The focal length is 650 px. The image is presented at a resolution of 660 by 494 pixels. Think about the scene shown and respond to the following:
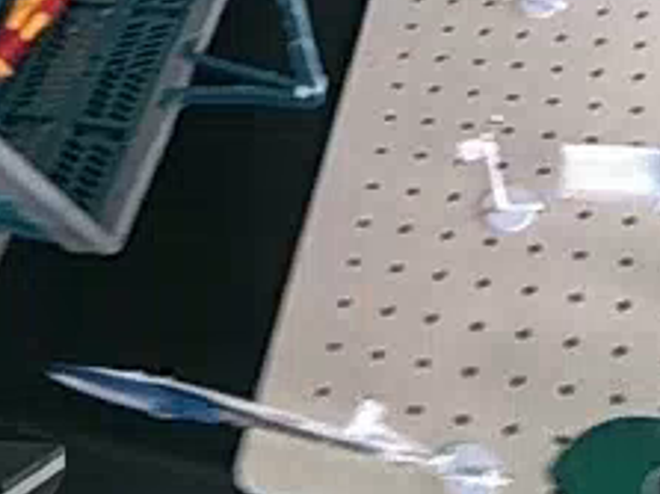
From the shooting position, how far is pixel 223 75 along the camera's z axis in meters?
0.485

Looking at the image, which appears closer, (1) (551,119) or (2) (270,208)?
(1) (551,119)

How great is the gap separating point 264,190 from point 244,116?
7.2 cm

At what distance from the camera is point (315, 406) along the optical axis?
1.331 feet

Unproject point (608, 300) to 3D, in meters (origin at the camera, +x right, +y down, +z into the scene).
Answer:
(0.174, 0.033, 0.393)

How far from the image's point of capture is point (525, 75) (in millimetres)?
463

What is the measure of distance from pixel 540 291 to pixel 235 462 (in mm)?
226

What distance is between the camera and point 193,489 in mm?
431

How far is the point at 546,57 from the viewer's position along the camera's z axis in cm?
46.5

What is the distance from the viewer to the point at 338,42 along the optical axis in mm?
533

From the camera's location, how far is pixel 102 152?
0.477m

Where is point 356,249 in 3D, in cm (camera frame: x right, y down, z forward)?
(1.9, 0.2, 43.8)

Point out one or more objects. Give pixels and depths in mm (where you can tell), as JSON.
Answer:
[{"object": "pegboard", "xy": [605, 347], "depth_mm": 383}, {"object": "green trowel", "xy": [649, 471]}]

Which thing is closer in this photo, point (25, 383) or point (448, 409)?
point (448, 409)

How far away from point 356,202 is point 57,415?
26.0 centimetres

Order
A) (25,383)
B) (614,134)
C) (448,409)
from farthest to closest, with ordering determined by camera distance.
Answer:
(25,383)
(614,134)
(448,409)

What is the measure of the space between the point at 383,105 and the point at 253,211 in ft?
0.421

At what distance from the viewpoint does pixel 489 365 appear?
1.289 ft
